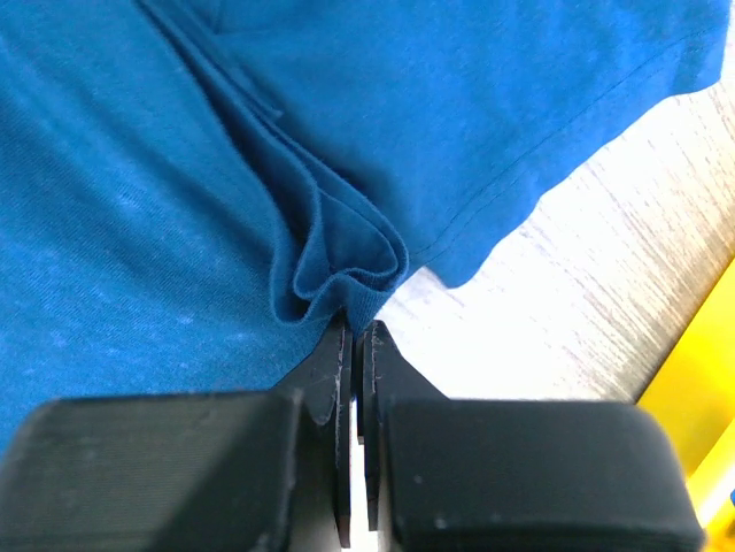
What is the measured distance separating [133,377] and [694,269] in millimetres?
273

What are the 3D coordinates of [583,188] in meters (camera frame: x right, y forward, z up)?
(0.097, 0.201, 0.039)

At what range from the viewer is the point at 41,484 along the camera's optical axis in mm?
31

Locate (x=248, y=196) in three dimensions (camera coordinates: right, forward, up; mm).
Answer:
(-35, 129, 23)

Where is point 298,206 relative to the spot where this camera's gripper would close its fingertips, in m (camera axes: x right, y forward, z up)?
(-0.018, -0.015, 0.039)

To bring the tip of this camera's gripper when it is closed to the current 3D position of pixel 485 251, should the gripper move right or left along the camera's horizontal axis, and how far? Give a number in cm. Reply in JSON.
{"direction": "right", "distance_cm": 4.9}

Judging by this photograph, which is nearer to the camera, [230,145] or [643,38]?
[230,145]

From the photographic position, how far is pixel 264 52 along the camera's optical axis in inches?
4.95

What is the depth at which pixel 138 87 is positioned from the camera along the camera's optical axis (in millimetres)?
115

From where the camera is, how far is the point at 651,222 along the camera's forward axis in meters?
0.222

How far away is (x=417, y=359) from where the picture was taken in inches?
7.96

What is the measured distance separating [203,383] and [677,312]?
249mm

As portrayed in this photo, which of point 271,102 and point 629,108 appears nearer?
point 271,102

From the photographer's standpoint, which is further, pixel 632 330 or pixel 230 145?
pixel 632 330

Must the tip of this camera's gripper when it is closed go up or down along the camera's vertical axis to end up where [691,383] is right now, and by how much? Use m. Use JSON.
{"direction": "down", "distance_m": 0.039}

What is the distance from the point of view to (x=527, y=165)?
175mm

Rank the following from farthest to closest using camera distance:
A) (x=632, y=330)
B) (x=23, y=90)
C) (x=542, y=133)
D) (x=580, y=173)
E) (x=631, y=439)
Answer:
(x=632, y=330), (x=580, y=173), (x=542, y=133), (x=23, y=90), (x=631, y=439)

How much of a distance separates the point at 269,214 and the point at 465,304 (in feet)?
0.347

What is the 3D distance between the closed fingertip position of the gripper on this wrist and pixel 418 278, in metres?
0.049

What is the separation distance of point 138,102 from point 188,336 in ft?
0.221

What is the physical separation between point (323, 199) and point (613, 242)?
6.18 inches

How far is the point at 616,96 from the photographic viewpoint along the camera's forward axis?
179 millimetres

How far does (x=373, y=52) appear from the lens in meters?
0.136

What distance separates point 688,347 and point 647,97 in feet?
0.467

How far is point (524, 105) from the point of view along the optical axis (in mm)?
167

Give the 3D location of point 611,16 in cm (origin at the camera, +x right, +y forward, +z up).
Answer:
(9.0, 16.5, 9.6)

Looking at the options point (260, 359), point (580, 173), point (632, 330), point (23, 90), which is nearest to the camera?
point (23, 90)
